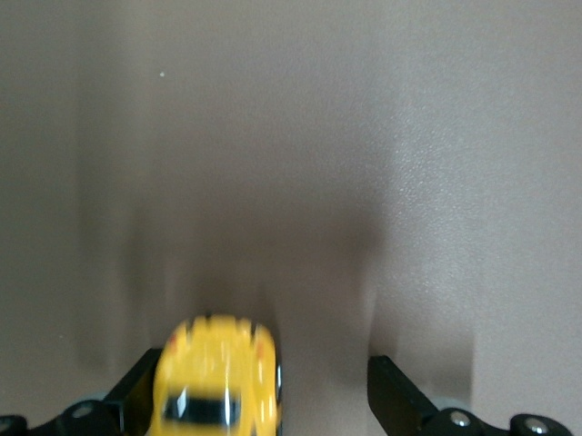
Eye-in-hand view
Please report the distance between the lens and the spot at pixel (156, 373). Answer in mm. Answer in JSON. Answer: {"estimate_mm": 126}
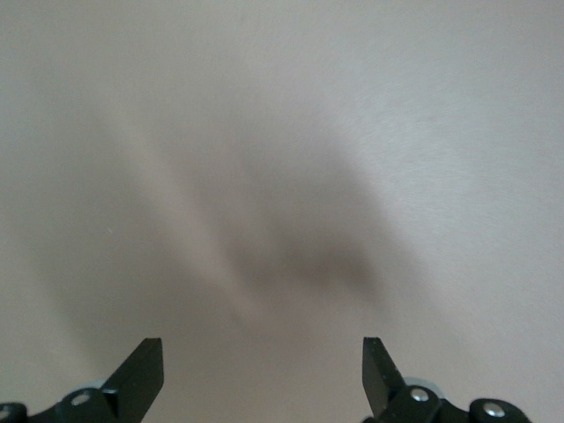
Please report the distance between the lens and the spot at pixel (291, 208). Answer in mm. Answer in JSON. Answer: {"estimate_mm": 240}
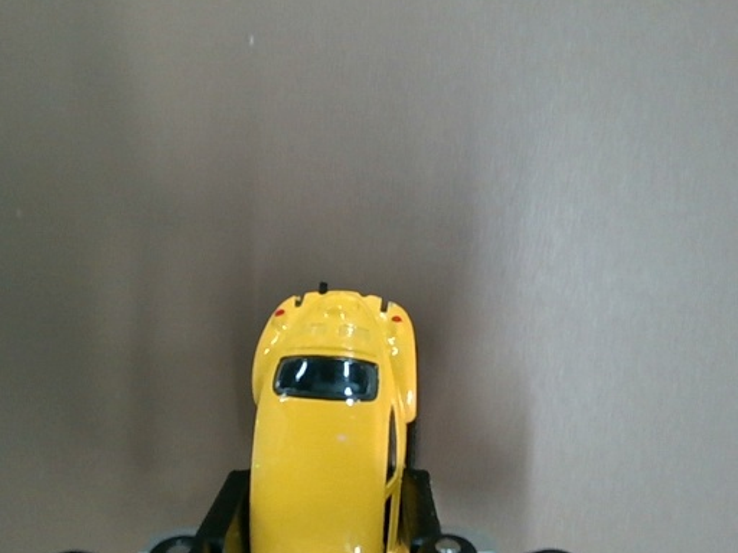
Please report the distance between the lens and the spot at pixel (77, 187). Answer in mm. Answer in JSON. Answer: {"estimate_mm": 176}
